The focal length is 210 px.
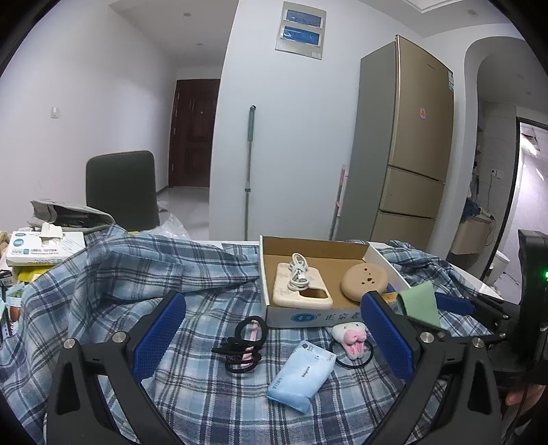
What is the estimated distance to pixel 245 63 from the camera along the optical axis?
103.8cm

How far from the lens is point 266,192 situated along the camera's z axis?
4.607 feet

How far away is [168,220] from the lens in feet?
1.280

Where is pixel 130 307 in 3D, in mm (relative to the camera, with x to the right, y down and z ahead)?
(-173, 92, 200)

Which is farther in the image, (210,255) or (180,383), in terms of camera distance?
(210,255)

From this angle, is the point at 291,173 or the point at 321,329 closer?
the point at 321,329

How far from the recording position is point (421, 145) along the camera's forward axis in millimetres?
888

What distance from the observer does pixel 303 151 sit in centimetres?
132.9

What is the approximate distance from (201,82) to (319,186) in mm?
3370

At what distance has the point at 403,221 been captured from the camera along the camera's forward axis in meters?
1.067

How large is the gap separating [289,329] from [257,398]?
0.107 meters

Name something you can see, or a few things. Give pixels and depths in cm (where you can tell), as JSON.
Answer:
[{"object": "coiled white cable", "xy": [299, 270]}, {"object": "beige phone case", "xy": [301, 288], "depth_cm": 25.4}, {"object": "plaid cloth", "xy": [137, 274], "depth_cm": 22.4}]

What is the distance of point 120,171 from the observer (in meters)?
0.702

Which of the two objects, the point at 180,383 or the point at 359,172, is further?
the point at 359,172

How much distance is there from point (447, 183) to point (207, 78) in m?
4.011

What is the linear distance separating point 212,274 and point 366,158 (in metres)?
1.211

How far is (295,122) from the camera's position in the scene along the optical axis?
4.089 feet

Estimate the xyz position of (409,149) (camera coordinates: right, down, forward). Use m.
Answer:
(0.726, -0.438, 0.894)
